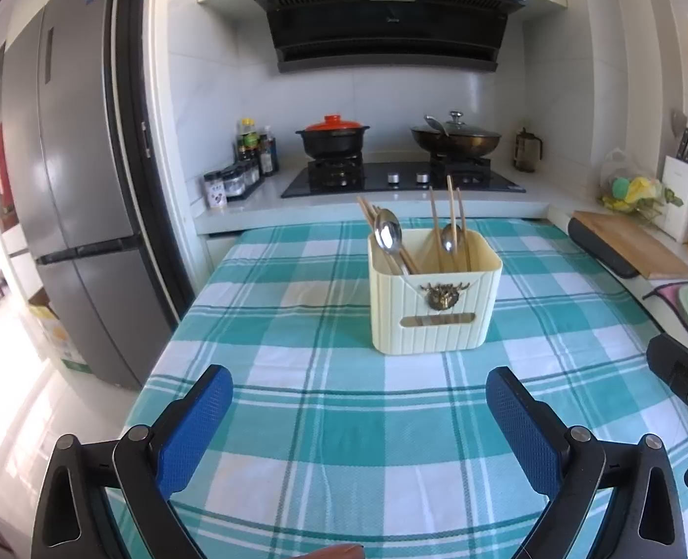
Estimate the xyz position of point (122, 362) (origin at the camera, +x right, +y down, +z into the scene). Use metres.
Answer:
(-1.015, 0.374, 1.079)

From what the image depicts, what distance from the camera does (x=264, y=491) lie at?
239 millimetres

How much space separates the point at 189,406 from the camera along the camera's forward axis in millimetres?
82

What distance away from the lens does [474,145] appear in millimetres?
821

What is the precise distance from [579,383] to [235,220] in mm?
836

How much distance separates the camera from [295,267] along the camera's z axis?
2.006 feet

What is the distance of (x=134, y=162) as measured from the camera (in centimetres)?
61.3

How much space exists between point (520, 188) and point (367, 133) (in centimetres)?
67.0

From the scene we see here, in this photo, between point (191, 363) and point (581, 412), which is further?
point (191, 363)

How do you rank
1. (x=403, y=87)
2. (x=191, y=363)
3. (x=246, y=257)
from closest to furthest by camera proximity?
(x=191, y=363)
(x=246, y=257)
(x=403, y=87)

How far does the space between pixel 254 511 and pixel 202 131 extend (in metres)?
0.97

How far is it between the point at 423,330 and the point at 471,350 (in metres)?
0.08

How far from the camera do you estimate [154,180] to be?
2.118 feet

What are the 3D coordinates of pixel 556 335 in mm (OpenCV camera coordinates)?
(323, 85, 375)

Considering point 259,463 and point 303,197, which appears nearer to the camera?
point 259,463

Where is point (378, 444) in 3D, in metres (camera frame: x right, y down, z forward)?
(0.035, 0.172, 0.282)

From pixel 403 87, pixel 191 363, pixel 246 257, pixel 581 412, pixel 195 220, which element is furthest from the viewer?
pixel 403 87

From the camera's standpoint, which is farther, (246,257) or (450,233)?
(246,257)

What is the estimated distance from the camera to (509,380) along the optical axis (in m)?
0.09

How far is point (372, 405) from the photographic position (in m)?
0.33

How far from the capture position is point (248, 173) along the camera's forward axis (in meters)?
0.95

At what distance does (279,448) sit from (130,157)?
0.77 metres

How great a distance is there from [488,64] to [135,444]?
1.38 m
